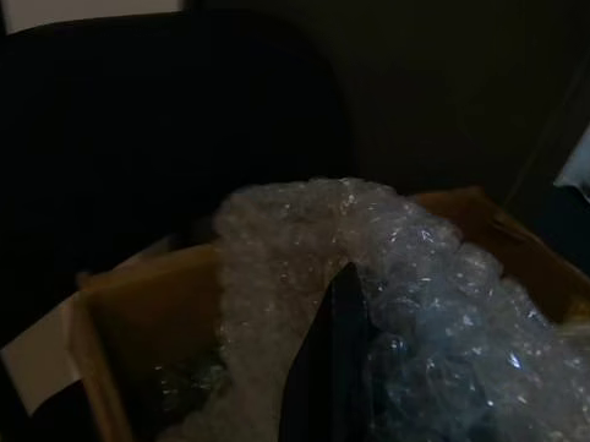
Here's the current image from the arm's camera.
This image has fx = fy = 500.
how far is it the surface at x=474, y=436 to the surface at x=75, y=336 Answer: The surface at x=474, y=436 and the surface at x=75, y=336 are 32.4 centimetres apart.
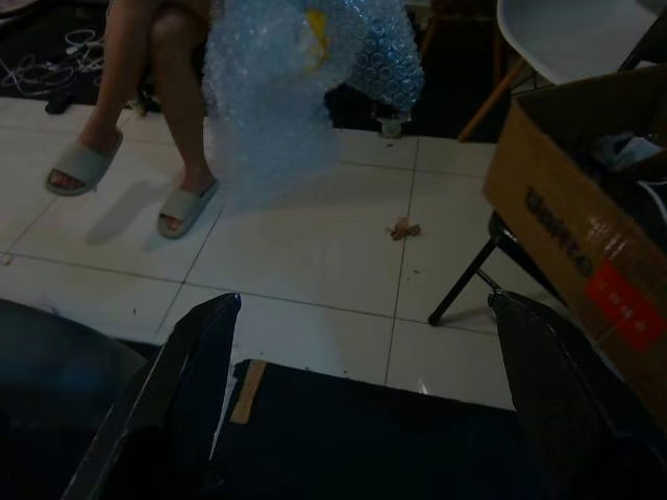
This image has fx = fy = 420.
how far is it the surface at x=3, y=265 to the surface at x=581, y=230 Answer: The surface at x=3, y=265 and the surface at x=581, y=230 are 139.2 centimetres apart.
